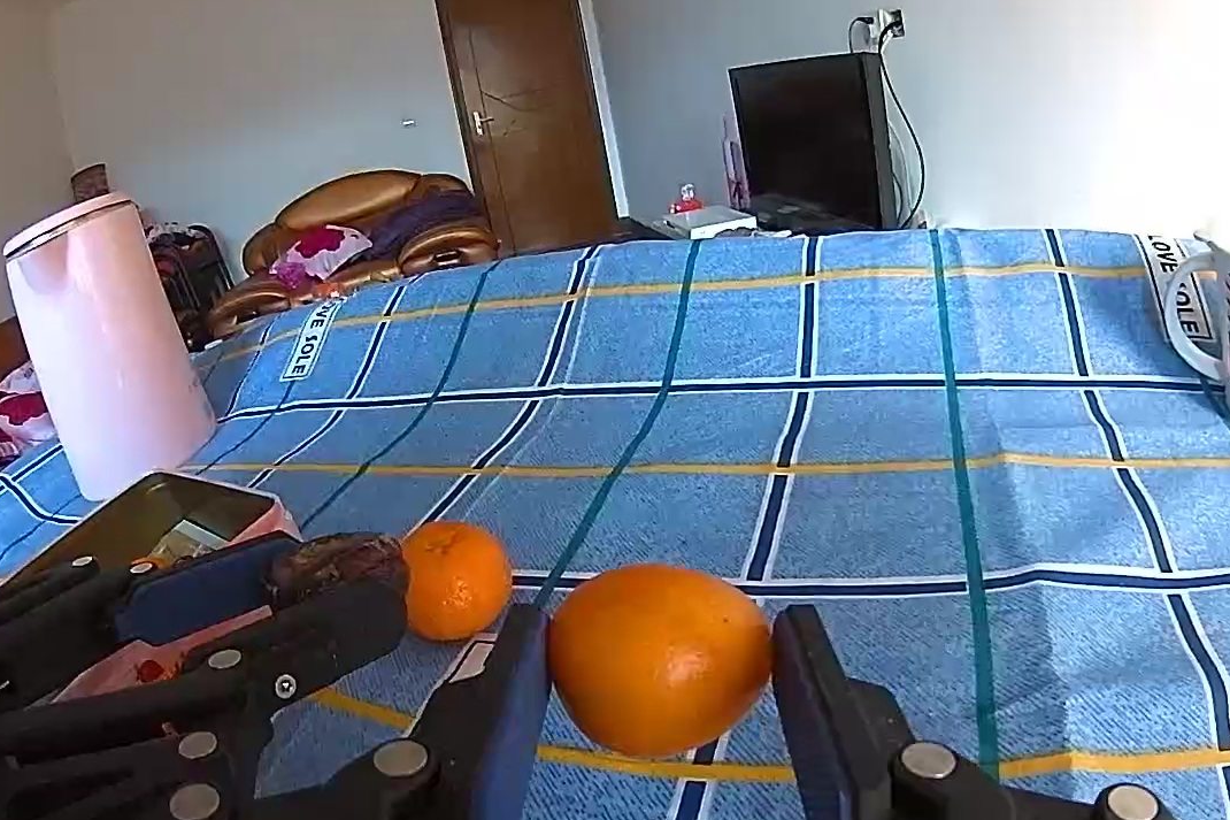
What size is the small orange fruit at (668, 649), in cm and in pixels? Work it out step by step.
Actual size ≈ 3.6 cm
Edges: (564, 702), (755, 606)
Size in the image = √((755 - 564)² + (702 - 606)²) = 214 px
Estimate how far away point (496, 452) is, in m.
0.37
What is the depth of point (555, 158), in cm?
422.6
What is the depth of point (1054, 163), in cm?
113.8
